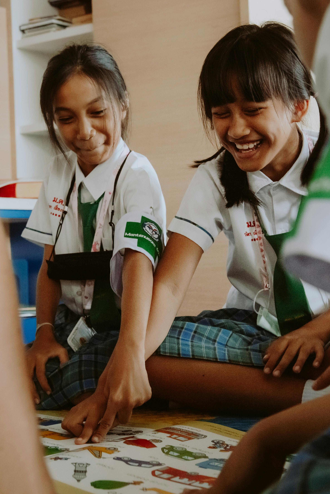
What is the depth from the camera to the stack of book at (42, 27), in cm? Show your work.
Opposite edges: (20, 30), (70, 19)
True span across the line of sight ≈ 19.6 cm
Span in the image = √((70 − 20)² + (30 − 19)²) = 51 px
Focal length ≈ 520 px
Depth = focal length × true span / span in the image = 520 × 19.6 / 51 = 199.8 cm
